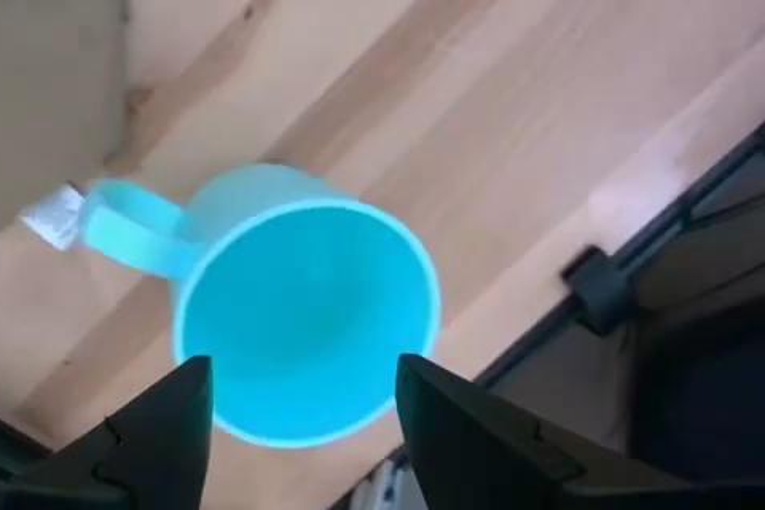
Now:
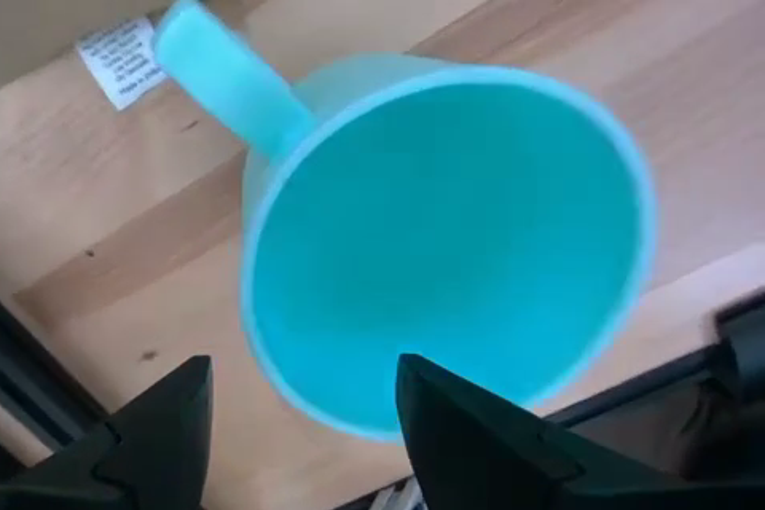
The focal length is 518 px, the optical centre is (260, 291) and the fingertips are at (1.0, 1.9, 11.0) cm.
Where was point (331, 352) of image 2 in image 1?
[265, 390]
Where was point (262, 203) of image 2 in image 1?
[178, 309]
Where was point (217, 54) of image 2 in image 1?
[127, 235]
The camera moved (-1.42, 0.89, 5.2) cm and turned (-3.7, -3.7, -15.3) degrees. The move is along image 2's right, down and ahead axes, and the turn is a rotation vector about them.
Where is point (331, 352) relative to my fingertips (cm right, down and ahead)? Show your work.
Same point in image 1: (265, 390)
Lens distortion: small
Without the rotation = (265, 390) rotated by (3.7, 3.7, 15.3) degrees = (276, 358)
Parallax in x = 276 - 331 = -55 px
Pixels from centre = 276 - 260 = 16 px
Depth = (focal length * move right - pixels from centre * move ahead) / parallax = (518 * (-1.42) - 16 * 5.2) / (-55) = (-735.56 - 83.2) / (-55) = -818.76 / (-55) = 14.9 cm
Right of the camera = (x - centre x) * depth / focal length = (331 - 260) * 14.9 / 518 = 2.0 cm
Down from the camera = (y - centre y) * depth / focal length = (352 - 291) * 14.9 / 518 = 1.8 cm
Offset = (right, down, depth) - fingertips = (2.0, 1.8, 14.9) - (1.0, 1.9, 11.0) = (1.0, -0.1, 3.9) cm
Is that point where the fingertips would close? no
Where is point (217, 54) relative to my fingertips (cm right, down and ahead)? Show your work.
Same point in image 1: (127, 235)
Lens distortion: small
Without the rotation = (127, 235) rotated by (3.7, 3.7, 15.3) degrees = (184, 173)
Parallax in y = 173 - 54 = 119 px
Pixels from centre = 173 - 291 = -118 px
Depth = (focal length * move down - pixels from centre * move ahead) / parallax = (518 * 0.89 - (-118) * 5.2) / 119 = (461.02 - (-613.6)) / 119 = 1074.62 / 119 = 9.0 cm
Right of the camera = (x - centre x) * depth / focal length = (217 - 260) * 9.0 / 518 = -0.7 cm
Down from the camera = (y - centre y) * depth / focal length = (54 - 291) * 9.0 / 518 = -4.1 cm
Offset = (right, down, depth) - fingertips = (-0.7, -4.1, 9.0) - (1.0, 1.9, 11.0) = (-1.7, -6.0, -2.0) cm
Is that point where the fingertips would close? no
